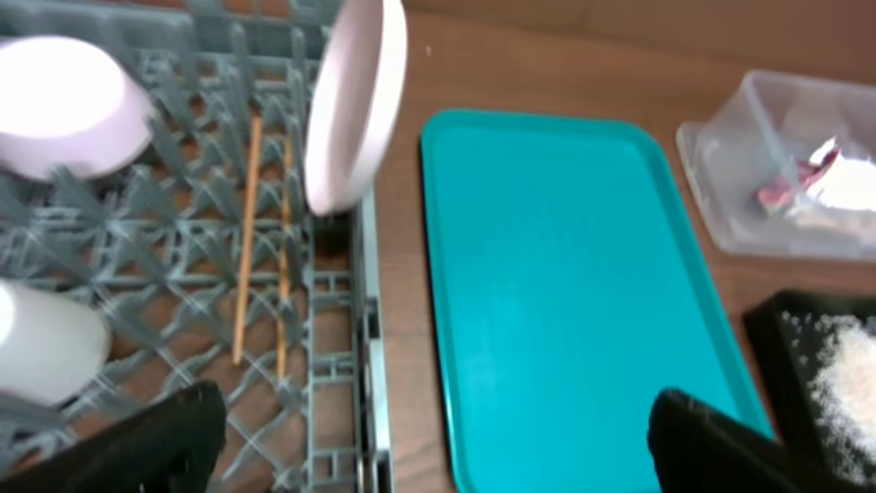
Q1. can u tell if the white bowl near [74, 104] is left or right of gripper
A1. Left, no doubt.

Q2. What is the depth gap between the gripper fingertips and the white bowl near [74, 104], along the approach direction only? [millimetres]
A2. About 266 millimetres, forward only.

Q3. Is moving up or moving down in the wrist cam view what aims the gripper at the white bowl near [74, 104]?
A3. Go up.

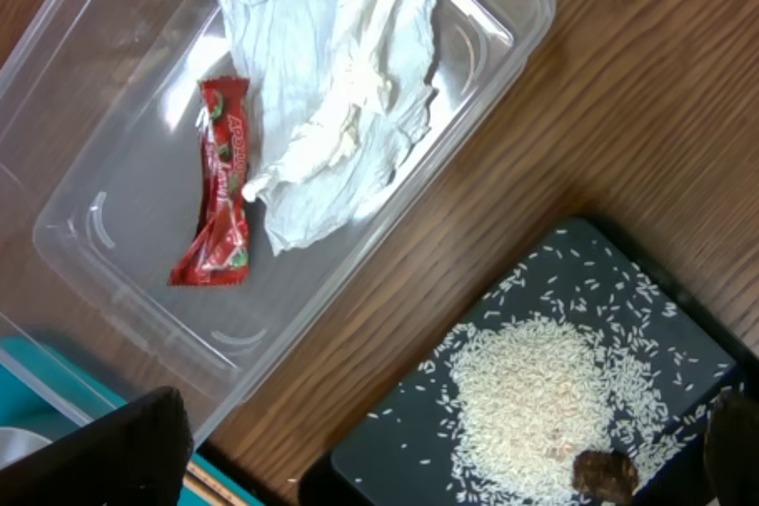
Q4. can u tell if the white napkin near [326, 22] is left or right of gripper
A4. Left, no doubt.

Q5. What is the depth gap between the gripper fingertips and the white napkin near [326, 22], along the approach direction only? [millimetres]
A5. About 272 millimetres, forward only.

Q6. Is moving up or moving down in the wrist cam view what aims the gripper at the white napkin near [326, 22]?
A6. Go up.

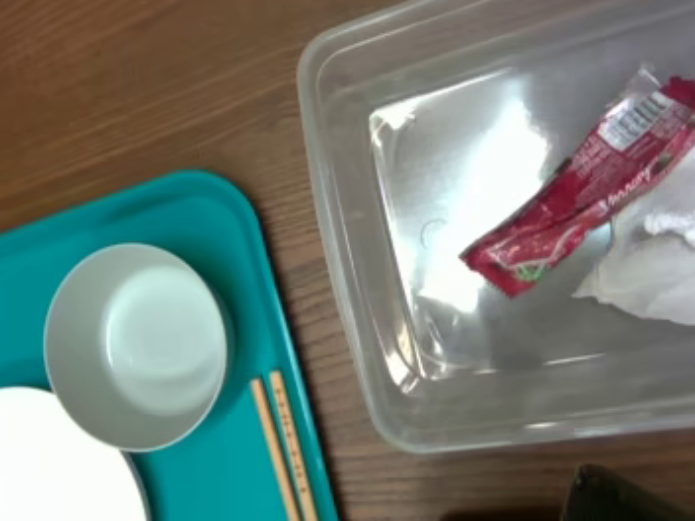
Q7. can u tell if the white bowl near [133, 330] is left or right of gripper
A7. Left, no doubt.

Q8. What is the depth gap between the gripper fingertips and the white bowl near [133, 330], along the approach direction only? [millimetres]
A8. About 289 millimetres, forward only.

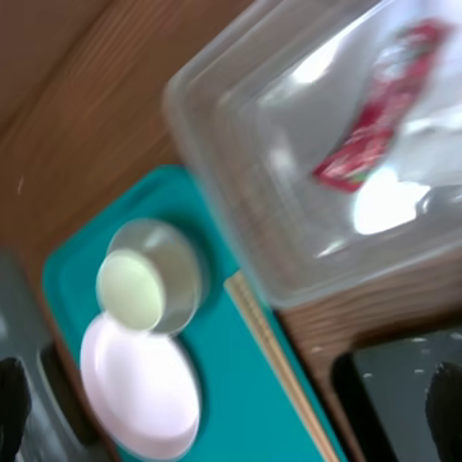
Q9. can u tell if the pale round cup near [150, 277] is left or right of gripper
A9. Left, no doubt.

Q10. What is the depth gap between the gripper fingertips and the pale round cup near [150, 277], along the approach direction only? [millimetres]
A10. About 238 millimetres, forward only.

